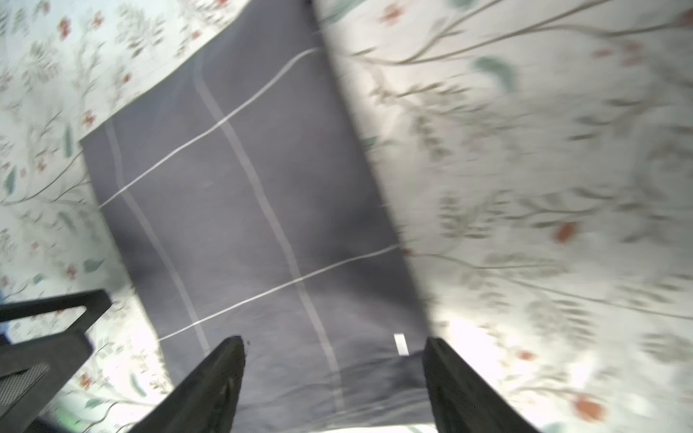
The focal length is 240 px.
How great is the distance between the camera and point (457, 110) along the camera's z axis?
126mm

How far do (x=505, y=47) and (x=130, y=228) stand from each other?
0.248 m

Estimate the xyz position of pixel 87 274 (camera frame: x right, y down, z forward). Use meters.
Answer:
(-0.238, 0.055, 0.232)

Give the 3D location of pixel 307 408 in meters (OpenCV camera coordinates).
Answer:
(-0.019, 0.116, 0.154)

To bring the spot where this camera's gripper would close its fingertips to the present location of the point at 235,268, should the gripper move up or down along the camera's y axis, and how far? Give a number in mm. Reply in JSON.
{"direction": "up", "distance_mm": 20}

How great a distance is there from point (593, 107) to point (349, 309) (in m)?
0.149

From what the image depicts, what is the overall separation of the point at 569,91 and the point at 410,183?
7.9 centimetres

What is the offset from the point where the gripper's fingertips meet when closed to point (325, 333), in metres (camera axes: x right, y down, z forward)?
(-0.008, 0.017, 0.051)

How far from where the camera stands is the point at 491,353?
12.9 centimetres

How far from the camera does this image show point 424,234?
0.443ft

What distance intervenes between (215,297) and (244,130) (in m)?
0.097

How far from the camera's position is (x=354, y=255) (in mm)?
140

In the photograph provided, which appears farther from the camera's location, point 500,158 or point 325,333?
point 325,333

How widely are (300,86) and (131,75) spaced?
0.166m

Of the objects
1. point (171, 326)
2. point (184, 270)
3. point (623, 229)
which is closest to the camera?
point (623, 229)

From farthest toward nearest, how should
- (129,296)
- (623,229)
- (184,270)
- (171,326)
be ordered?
(129,296)
(171,326)
(184,270)
(623,229)

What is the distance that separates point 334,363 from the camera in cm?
14.8

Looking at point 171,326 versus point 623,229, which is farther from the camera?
point 171,326

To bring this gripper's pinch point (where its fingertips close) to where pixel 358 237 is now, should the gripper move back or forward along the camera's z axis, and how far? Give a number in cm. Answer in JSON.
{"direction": "forward", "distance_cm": 4.4}

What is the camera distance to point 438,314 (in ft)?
0.445

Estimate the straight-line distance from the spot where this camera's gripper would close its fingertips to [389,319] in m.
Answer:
0.054

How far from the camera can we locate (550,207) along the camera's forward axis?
11.6cm

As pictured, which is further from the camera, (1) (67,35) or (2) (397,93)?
(1) (67,35)

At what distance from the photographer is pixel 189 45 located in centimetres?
17.6

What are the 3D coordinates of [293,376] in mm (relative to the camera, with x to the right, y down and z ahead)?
(-28, 97, 154)

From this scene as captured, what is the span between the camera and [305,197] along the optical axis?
0.455 feet

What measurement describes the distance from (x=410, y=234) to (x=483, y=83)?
0.263 feet
